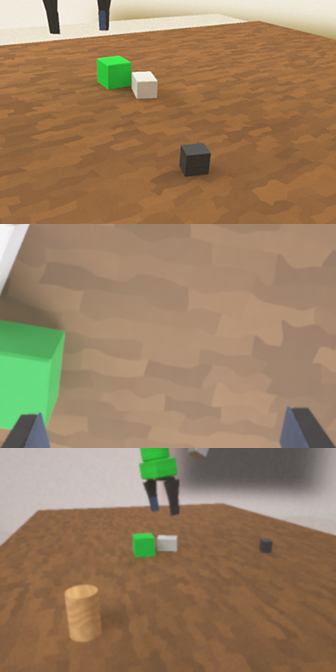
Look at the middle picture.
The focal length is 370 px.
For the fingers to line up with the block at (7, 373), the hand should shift 7.0 centimeters left.
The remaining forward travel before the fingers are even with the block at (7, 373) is 5.1 centimeters.
